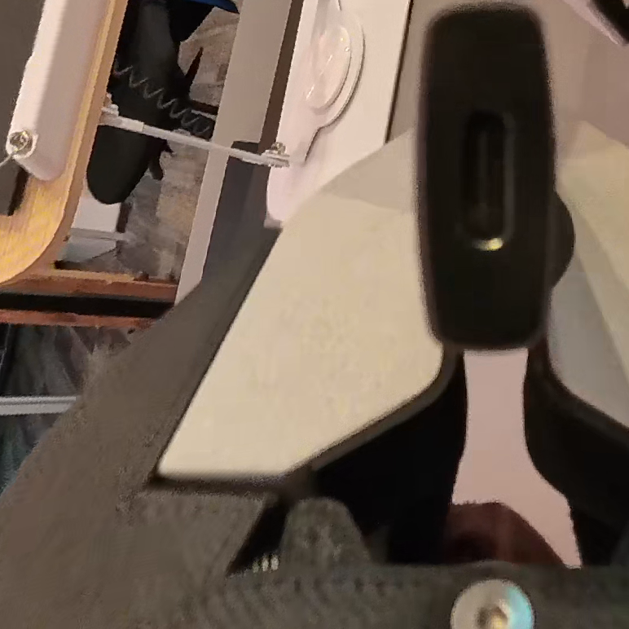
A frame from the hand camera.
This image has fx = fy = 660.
Prompt: Would the spot at (598, 20) be farther from the viewpoint than the spot at (88, 591)? (yes/no)
Response: yes

Prompt: Find the distance between the spot at (350, 200) and the spot at (252, 191).
Response: 19.7 in

Prompt: Could you tell me how far apart the spot at (333, 551) and the spot at (564, 525) really are?
Response: 8.9 in

Prompt: In this picture, how far from the camera is the spot at (252, 191)?
Response: 23.1 in

